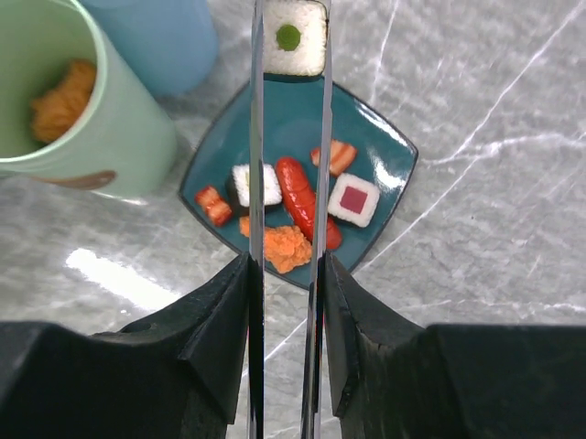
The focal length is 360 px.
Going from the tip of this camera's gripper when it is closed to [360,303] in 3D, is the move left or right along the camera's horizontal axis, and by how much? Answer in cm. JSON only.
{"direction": "right", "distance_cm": 2.1}

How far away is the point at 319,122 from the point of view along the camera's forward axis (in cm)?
34.8

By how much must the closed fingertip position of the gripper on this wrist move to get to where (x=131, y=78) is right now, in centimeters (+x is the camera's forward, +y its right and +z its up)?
(8.5, -10.5, 11.0)

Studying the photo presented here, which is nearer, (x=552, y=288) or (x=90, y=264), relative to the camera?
(x=90, y=264)

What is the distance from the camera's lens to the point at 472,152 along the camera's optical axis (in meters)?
0.379

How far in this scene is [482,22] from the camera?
391mm

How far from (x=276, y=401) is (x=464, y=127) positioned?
1.109 feet

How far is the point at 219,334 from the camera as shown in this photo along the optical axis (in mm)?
86

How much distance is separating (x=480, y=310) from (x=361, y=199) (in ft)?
0.580

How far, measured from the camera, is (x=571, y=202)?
15.23 inches

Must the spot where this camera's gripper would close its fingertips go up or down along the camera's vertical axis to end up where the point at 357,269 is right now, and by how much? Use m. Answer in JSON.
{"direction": "down", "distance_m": 0.033}

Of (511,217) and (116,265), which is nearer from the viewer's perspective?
(116,265)

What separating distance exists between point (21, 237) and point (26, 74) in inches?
6.01

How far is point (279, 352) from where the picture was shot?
345 millimetres

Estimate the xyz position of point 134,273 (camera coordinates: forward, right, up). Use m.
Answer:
(0.337, -0.156, -0.052)

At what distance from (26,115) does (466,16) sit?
0.433m

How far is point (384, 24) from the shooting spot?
38.0 centimetres

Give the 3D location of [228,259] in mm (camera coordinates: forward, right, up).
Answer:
(347, -69, -40)

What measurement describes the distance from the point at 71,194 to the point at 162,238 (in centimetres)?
9.4

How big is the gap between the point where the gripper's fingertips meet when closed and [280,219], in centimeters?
18.9

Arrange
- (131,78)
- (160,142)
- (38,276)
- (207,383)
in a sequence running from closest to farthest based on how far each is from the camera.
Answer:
(207,383) → (131,78) → (160,142) → (38,276)

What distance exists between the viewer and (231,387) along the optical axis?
0.101 m

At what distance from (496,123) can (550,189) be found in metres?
0.093

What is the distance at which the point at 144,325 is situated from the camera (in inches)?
3.04

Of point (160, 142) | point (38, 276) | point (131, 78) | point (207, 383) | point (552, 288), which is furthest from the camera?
point (552, 288)

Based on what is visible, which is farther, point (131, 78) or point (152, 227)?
point (152, 227)

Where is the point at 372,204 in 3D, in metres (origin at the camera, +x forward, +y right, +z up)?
(0.326, 0.065, 0.012)
